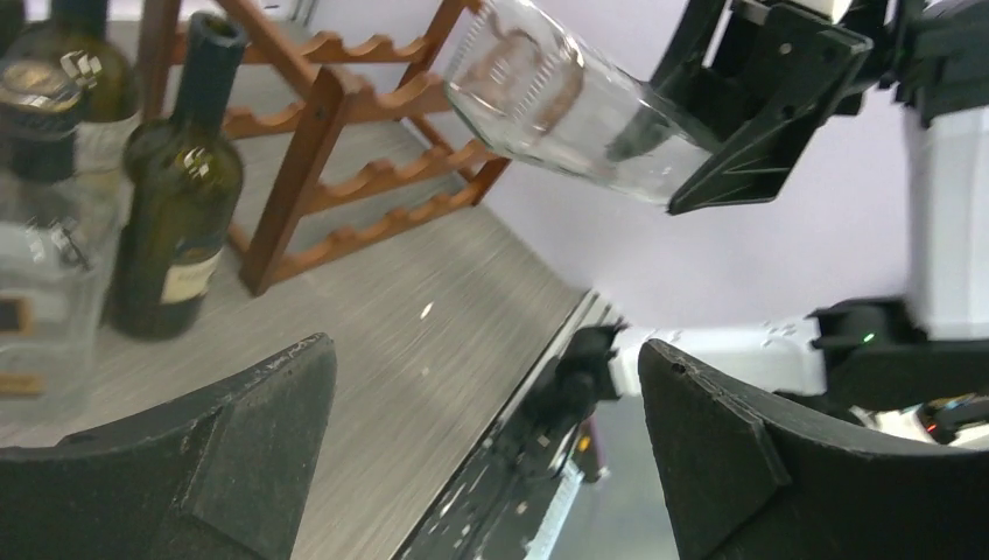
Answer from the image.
Relative to the scalloped rail seen at (379, 177), does the wine bottle seen at (183, 166) belong to the background or the foreground of the shot?
the foreground
If the camera faces along -z, as in OpenGL, which would have the larger z coordinate, the wine bottle seen at (183, 166) or the scalloped rail seen at (379, 177)?
the wine bottle
With x increasing toward the image's left edge, which of the wine bottle seen at (183, 166) or the scalloped rail seen at (379, 177) has the smaller x?
the scalloped rail
Asked to hand over the left-hand one of the two as seen in the picture, which would you give, the wine bottle seen at (183, 166) or the scalloped rail seen at (379, 177)?
the wine bottle
